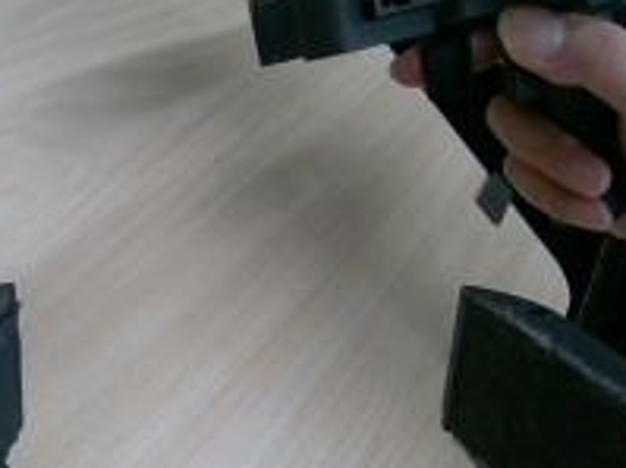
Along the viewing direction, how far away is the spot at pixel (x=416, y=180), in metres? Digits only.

0.415

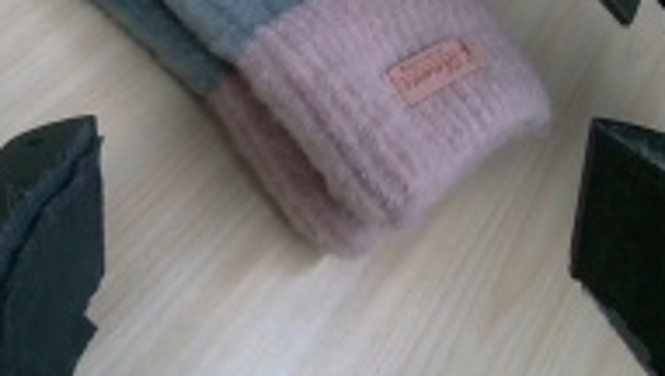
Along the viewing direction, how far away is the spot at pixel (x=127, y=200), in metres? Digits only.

0.164

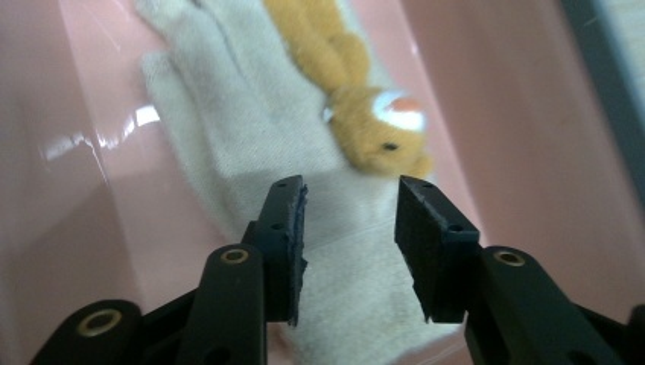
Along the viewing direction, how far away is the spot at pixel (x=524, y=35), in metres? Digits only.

0.138

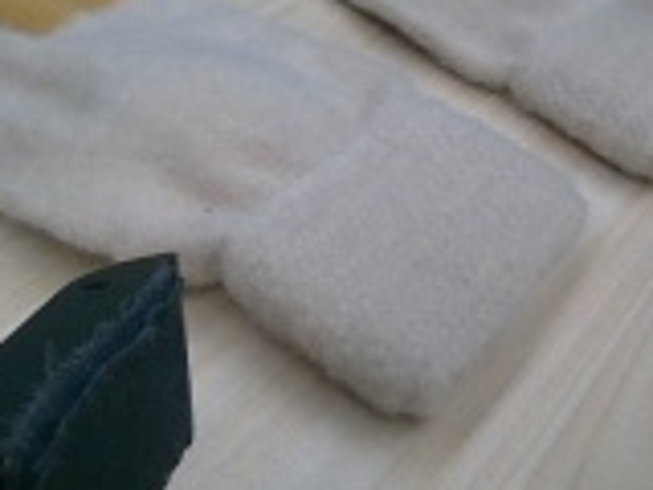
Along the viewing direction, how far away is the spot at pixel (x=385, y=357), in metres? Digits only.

0.169

